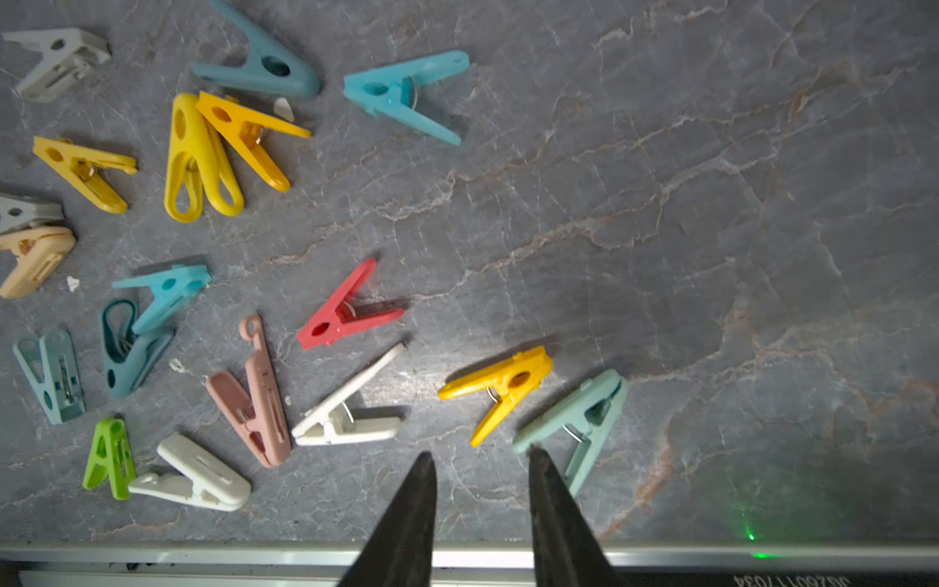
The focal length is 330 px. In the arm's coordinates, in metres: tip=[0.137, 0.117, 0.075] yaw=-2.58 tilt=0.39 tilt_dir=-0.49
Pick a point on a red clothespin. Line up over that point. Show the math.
Red clothespin: pixel (334, 323)
Where the gripper would land: (502, 388)
Gap right in the picture ≈ -0.084 m
Gap up in the picture ≈ 0.023 m
Picture right, in the arm's axes = (cos(yaw), sin(yaw)) = (cos(-2.58), sin(-2.58)) = (-0.846, -0.533)
Picture up, in the arm's axes = (-sin(yaw), cos(yaw)) = (0.533, -0.846)
Move = gap right × picture right + gap up × picture up = -0.084 × (-0.846, -0.533) + 0.023 × (0.533, -0.846) = (0.083, 0.025) m
New position = tip + move = (0.137, 0.117) + (0.083, 0.025) = (0.220, 0.142) m
Length of the move = √(0.083² + 0.025²) = 0.087 m
Lined up before moving (within 0.02 m)? 0.087 ≥ 0.02, so no
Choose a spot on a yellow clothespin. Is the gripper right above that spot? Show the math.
Yellow clothespin: pixel (516, 375)
Where the gripper would land: (502, 388)
Gap right in the picture ≈ 0.006 m
Gap up in the picture ≈ 0.003 m
Picture right, in the arm's axes = (cos(yaw), sin(yaw)) = (cos(-2.58), sin(-2.58)) = (-0.846, -0.533)
Picture up, in the arm's axes = (-sin(yaw), cos(yaw)) = (0.533, -0.846)
Move = gap right × picture right + gap up × picture up = 0.006 × (-0.846, -0.533) + 0.003 × (0.533, -0.846) = (-0.003, -0.006) m
New position = tip + move = (0.137, 0.117) + (-0.003, -0.006) = (0.134, 0.111) m
Length of the move = √((-0.003)² + (-0.006)²) = 0.007 m
Lined up (within 0.02 m)? 0.007 < 0.02, so yes
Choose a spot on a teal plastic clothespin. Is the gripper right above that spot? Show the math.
Teal plastic clothespin: pixel (275, 72)
Where the gripper would land: (502, 388)
Gap right in the picture ≈ -0.109 m
Gap up in the picture ≈ 0.133 m
Picture right, in the arm's axes = (cos(yaw), sin(yaw)) = (cos(-2.58), sin(-2.58)) = (-0.846, -0.533)
Picture up, in the arm's axes = (-sin(yaw), cos(yaw)) = (0.533, -0.846)
Move = gap right × picture right + gap up × picture up = -0.109 × (-0.846, -0.533) + 0.133 × (0.533, -0.846) = (0.163, -0.054) m
New position = tip + move = (0.137, 0.117) + (0.163, -0.054) = (0.300, 0.063) m
Length of the move = √(0.163² + (-0.054)²) = 0.172 m
Lined up (within 0.02 m)? 0.172 ≥ 0.02, so no
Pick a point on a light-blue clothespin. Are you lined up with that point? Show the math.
Light-blue clothespin: pixel (383, 88)
Where the gripper would land: (502, 388)
Gap right in the picture ≈ -0.057 m
Gap up in the picture ≈ 0.125 m
Picture right, in the arm's axes = (cos(yaw), sin(yaw)) = (cos(-2.58), sin(-2.58)) = (-0.846, -0.533)
Picture up, in the arm's axes = (-sin(yaw), cos(yaw)) = (0.533, -0.846)
Move = gap right × picture right + gap up × picture up = -0.057 × (-0.846, -0.533) + 0.125 × (0.533, -0.846) = (0.115, -0.075) m
New position = tip + move = (0.137, 0.117) + (0.115, -0.075) = (0.252, 0.042) m
Length of the move = √(0.115² + (-0.075)²) = 0.137 m
Lined up (within 0.02 m)? 0.137 ≥ 0.02, so no
